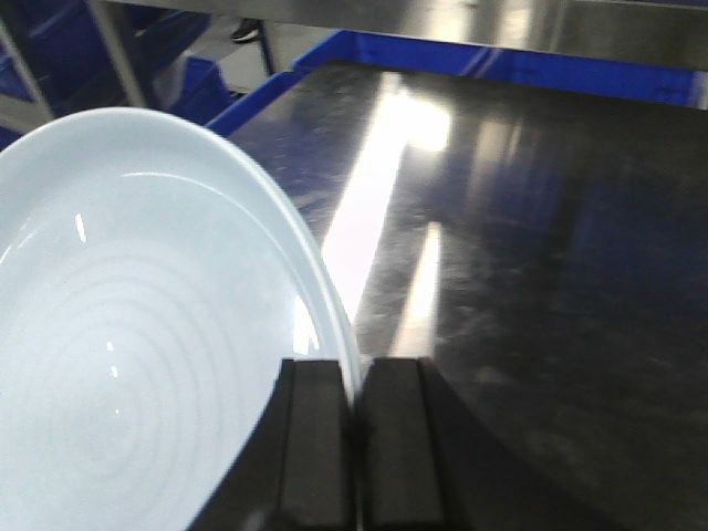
I want to know how far the surface at (153, 252) is from the camera. I need it in cm.
Answer: 19.0 centimetres.
Give the depth of the surface at (336, 127) relative to the camera. I need it in cm.
Answer: 62.7 centimetres.
The surface at (45, 299) is less than 10 centimetres from camera, true?
Answer: No.
How far off is the surface at (617, 507) from whoever took this picture, in cm?
Answer: 30.3 centimetres.
Is it the case that the surface at (29, 329) lies farther from the camera than the surface at (314, 277)?
Answer: Yes.
What's the z-distance of the surface at (167, 428) from the camera, in cm?
Answer: 17.9 centimetres.
How far is the surface at (29, 329) from the surface at (314, 277), in cm?
Answer: 13.5 centimetres.
